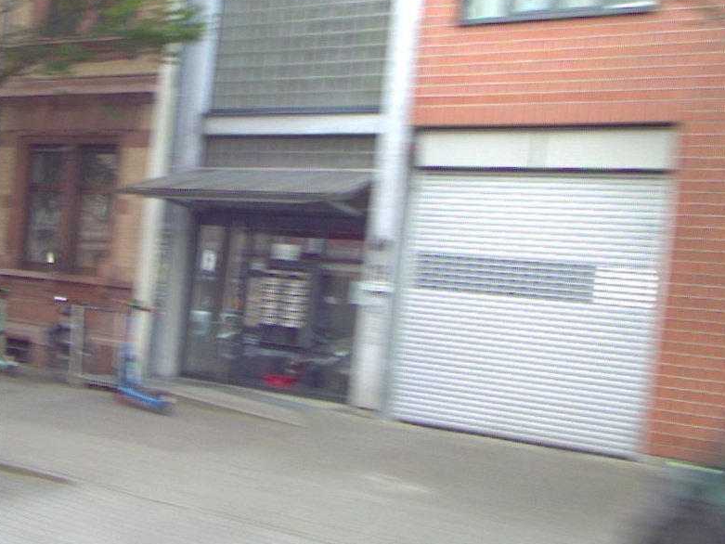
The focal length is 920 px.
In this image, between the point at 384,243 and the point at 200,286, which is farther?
the point at 200,286

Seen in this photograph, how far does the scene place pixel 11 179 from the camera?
1511 centimetres

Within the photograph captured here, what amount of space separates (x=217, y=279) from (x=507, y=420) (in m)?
5.43

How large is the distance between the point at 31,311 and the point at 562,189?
8565 mm

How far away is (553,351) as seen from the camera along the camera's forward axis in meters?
11.6

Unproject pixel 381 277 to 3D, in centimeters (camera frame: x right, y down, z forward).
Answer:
(21, 7, 1232)

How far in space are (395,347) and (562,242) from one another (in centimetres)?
241

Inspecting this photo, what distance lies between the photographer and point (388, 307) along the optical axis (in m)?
12.3

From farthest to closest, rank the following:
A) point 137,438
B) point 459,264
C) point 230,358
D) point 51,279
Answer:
1. point 230,358
2. point 51,279
3. point 459,264
4. point 137,438

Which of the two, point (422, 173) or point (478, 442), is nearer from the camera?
point (478, 442)

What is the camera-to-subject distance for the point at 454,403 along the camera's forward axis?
12012mm

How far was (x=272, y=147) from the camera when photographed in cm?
1350

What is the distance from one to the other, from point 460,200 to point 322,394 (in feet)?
13.2

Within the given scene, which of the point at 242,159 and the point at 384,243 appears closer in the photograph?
the point at 384,243

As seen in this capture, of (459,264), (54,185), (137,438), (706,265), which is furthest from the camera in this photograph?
(54,185)

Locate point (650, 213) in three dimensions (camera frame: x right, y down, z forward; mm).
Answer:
(3277, -618, 11368)

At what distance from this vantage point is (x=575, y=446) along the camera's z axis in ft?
37.2

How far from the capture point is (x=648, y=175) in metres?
11.4

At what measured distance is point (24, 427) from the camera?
873 cm

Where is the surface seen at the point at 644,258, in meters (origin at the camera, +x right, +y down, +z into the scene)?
(3.22, -0.12, 11.31)

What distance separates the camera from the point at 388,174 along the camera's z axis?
1248cm

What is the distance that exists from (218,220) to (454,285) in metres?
3.76

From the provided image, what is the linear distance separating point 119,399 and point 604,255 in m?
6.07
